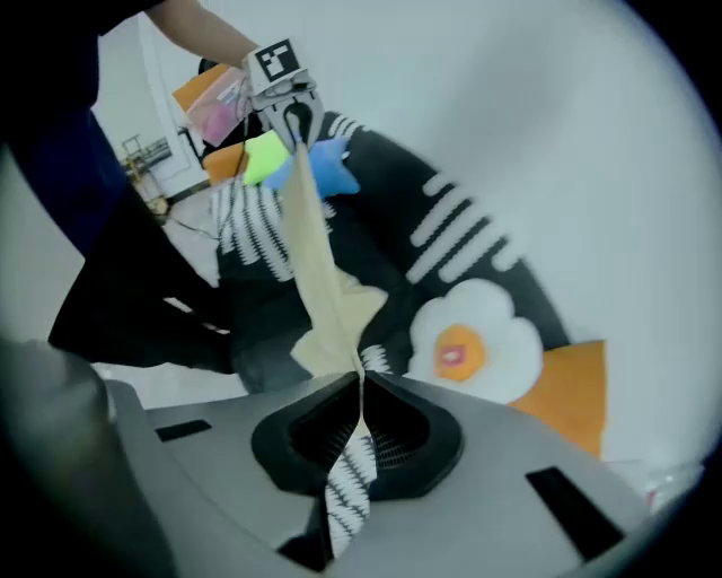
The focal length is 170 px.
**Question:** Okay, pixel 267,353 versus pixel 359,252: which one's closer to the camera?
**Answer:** pixel 267,353

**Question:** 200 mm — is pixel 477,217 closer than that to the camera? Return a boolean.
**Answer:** False

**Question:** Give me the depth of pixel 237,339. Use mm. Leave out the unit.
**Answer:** 381

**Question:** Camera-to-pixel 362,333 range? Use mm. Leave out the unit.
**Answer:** 439

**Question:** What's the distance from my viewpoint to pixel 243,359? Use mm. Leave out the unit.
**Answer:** 361

